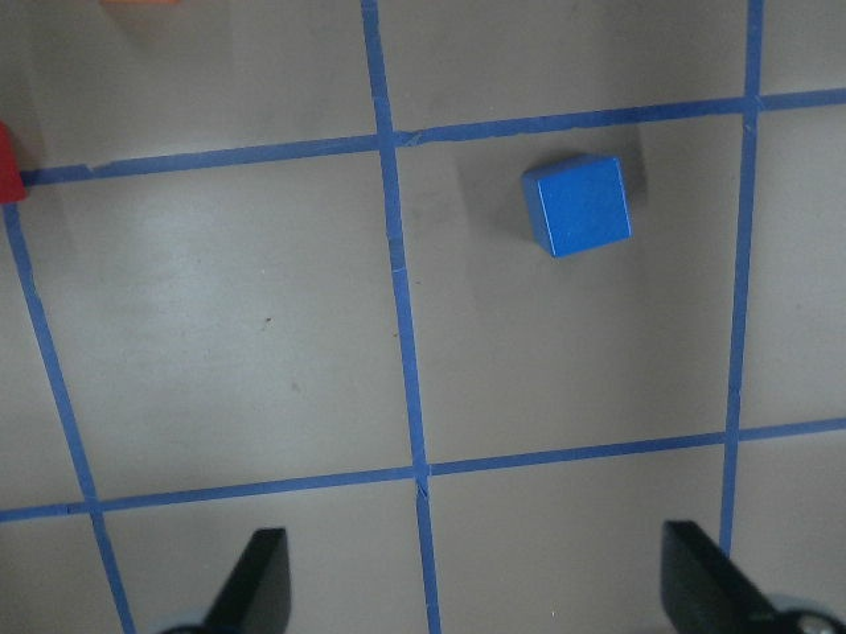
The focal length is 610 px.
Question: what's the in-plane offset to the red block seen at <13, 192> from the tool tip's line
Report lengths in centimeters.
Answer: left 26.8 cm, then up 11.0 cm

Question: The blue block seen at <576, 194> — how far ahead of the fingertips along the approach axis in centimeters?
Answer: 21.0 cm

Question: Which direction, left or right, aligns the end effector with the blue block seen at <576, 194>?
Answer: right

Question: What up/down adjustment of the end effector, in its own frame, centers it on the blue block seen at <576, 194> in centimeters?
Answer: up 10.6 cm

